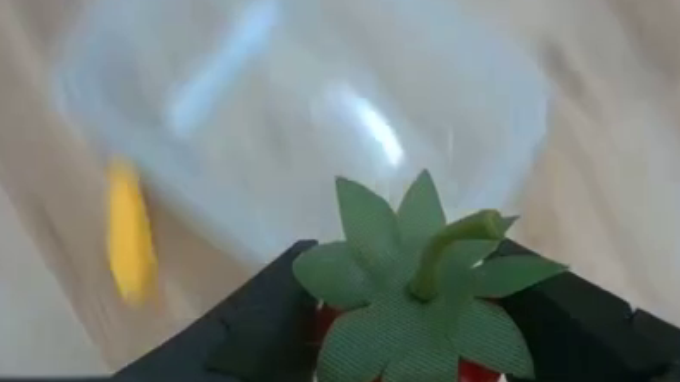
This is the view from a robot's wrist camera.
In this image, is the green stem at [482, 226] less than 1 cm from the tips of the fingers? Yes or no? No
